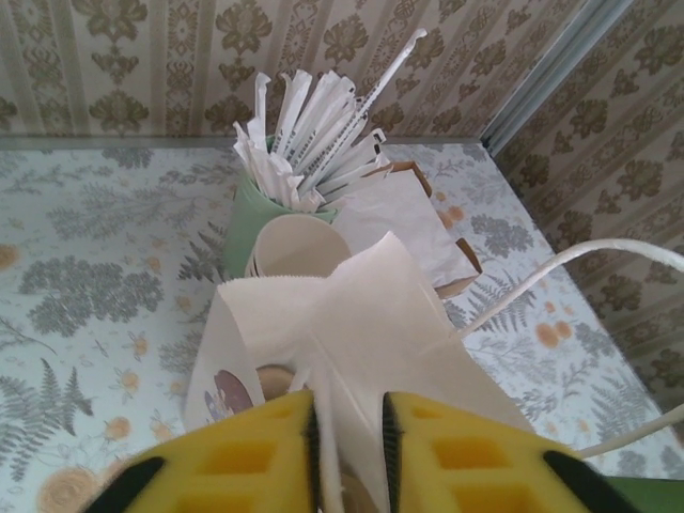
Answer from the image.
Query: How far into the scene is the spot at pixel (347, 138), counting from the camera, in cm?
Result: 40.4 cm
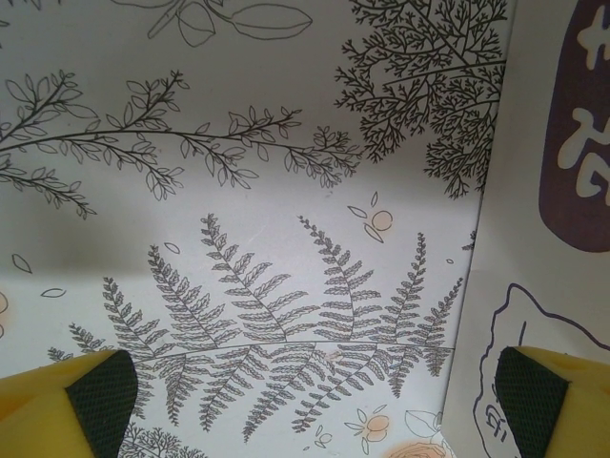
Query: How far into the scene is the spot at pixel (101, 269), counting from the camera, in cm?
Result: 11.3 cm
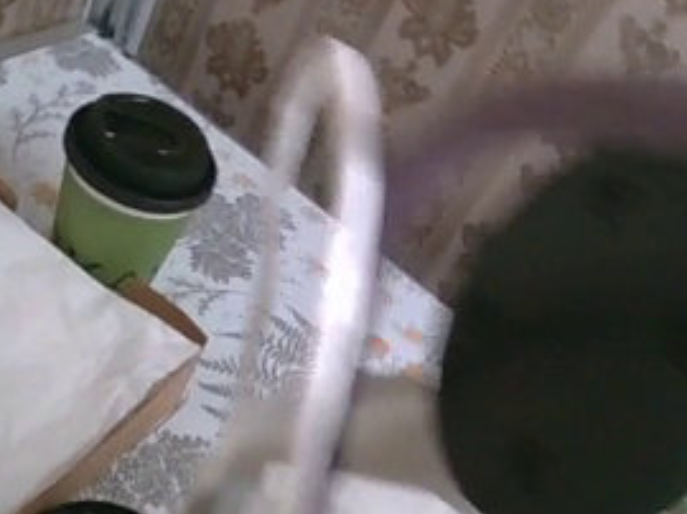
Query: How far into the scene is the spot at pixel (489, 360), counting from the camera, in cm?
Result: 13.7 cm
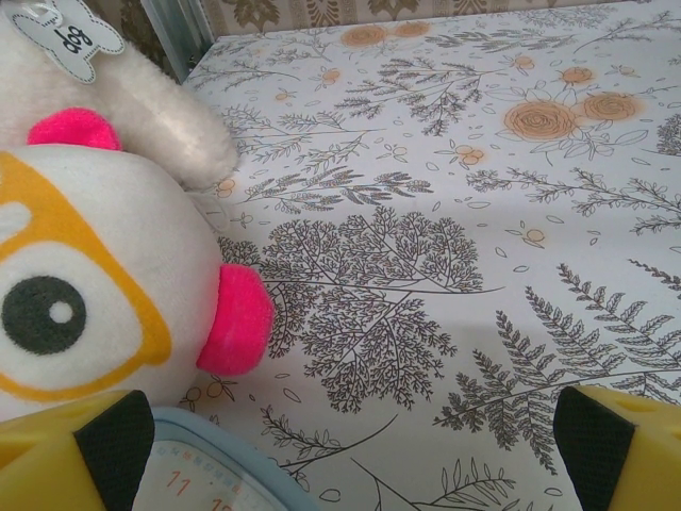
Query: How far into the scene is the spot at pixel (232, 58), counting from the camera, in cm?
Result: 36.8 cm
